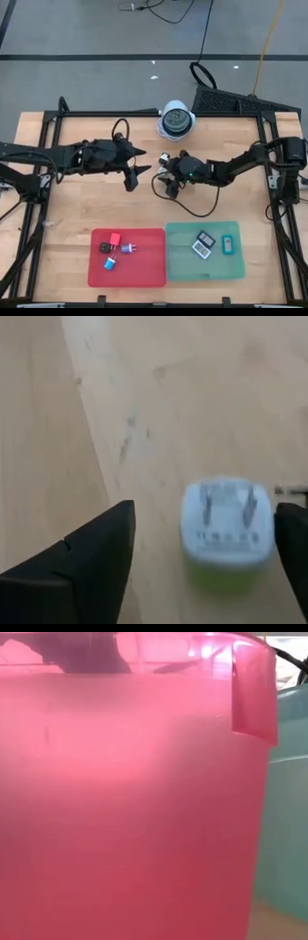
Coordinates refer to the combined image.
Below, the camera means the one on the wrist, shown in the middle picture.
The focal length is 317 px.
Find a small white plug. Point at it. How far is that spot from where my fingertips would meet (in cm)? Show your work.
Where the fingertips would meet: pixel (203, 512), depth: about 10.9 cm
Small white plug: pixel (223, 532), depth: about 9.2 cm
Ahead = object depth - fingertip depth = 9.2 - 10.9 = -1.7 cm
Right of the fingertips: about 0.4 cm
Down from the fingertips: about 0.3 cm
Total distance = sqrt(ahead^2 + right^2 + down^2) = sqrt((-1.7)^2 + 0.4^2 + 0.3^2) = 1.8 cm
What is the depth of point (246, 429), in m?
0.159
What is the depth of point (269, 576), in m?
0.116
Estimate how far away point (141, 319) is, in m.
0.227
